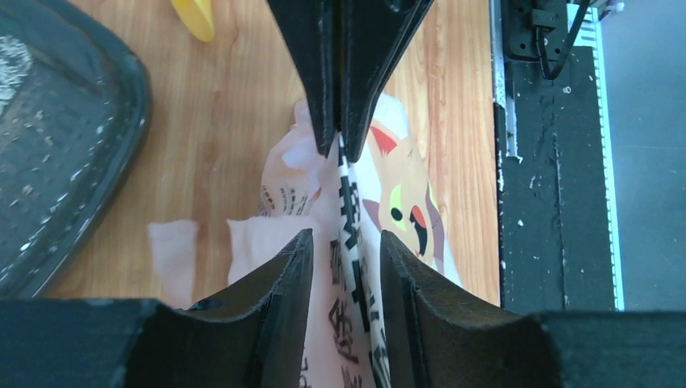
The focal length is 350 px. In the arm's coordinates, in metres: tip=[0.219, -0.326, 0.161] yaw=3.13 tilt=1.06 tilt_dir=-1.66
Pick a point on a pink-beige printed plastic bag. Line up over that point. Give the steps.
Pink-beige printed plastic bag: at (341, 198)
Going straight down, the gripper lands at: (345, 238)
Gap right in the picture ≈ -0.004 m
Gap up in the picture ≈ 0.016 m
Picture right, in the arm's axes = (cos(yaw), sin(yaw)) = (cos(3.13), sin(3.13)) = (-1.000, 0.012)
Picture up, in the arm's axes = (-sin(yaw), cos(yaw)) = (-0.012, -1.000)
Move = gap right × picture right + gap up × picture up = -0.004 × (-1.000, 0.012) + 0.016 × (-0.012, -1.000) = (0.004, -0.016) m
Goal = tip + move = (0.219, -0.326) + (0.004, -0.016) = (0.223, -0.342) m
Length of the move = √(0.004² + (-0.016)²) = 0.016 m
Lined up before the move (within 0.02 m)? 0.016 < 0.02, so yes
